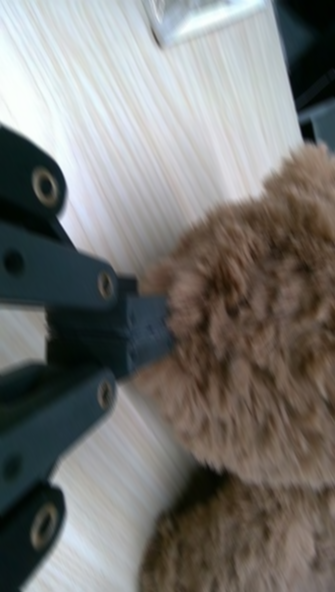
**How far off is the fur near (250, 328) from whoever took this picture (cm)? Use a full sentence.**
The camera depth at the fur near (250, 328) is 11 centimeters.

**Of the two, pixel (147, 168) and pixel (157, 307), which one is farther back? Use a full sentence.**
Comparing how far pixel (147, 168) and pixel (157, 307) are from the camera, the farther is pixel (147, 168).

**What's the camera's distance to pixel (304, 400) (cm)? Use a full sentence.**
The estimated depth of pixel (304, 400) from the camera is 10 centimeters.

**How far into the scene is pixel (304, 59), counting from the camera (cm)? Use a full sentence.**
Pixel (304, 59) lies at roughly 153 centimeters from the camera.

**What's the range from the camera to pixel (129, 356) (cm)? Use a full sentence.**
The camera depth at pixel (129, 356) is 8 centimeters.

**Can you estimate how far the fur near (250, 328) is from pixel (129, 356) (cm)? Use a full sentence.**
In the real scene, pixel (129, 356) and the fur near (250, 328) are separated by 5 centimeters, point to point.

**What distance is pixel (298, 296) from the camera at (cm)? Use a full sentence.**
By my estimate, pixel (298, 296) is 10 centimeters from the camera.

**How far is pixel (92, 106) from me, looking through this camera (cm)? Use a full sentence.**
Pixel (92, 106) lies at roughly 15 centimeters from the camera.

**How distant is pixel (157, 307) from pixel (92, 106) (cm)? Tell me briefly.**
Straight-line distance, pixel (92, 106) to pixel (157, 307): 12 centimeters.

